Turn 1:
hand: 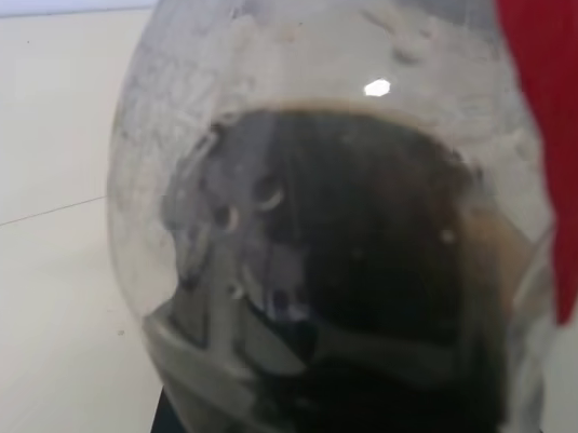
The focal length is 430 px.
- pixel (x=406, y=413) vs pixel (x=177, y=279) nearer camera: pixel (x=406, y=413)
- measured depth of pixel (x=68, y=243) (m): 0.19
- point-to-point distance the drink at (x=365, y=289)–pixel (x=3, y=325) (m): 0.14
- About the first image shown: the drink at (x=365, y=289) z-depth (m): 0.10
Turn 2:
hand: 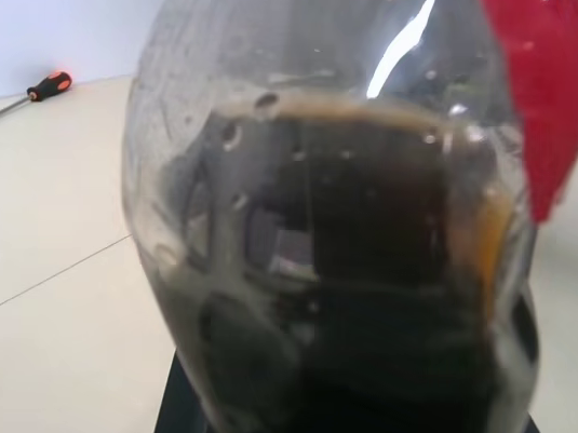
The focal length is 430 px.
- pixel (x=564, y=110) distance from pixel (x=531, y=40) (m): 0.06
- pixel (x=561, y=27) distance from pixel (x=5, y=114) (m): 0.57
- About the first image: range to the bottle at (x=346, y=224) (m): 0.12
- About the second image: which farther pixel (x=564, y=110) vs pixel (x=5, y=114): pixel (x=5, y=114)
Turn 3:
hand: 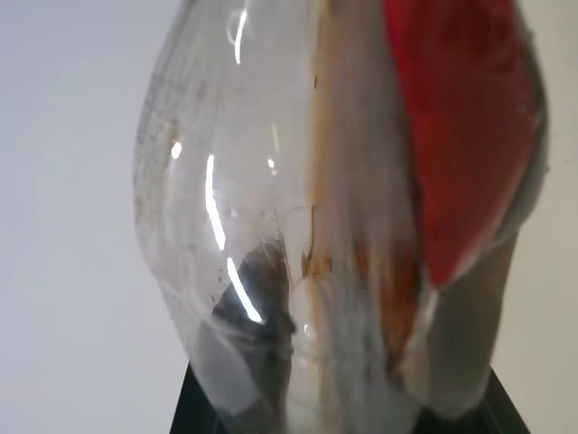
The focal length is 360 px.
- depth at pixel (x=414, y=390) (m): 0.06
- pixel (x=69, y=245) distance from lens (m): 0.32
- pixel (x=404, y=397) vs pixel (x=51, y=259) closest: pixel (x=404, y=397)
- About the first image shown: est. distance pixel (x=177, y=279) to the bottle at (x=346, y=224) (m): 0.05
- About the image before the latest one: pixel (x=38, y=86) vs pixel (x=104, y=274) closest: pixel (x=104, y=274)
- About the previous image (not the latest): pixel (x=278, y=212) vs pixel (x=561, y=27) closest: pixel (x=278, y=212)
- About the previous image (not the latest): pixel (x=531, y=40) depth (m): 0.15
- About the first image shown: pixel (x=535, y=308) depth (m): 0.12
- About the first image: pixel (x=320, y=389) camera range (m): 0.07
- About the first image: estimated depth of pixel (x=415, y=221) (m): 0.12
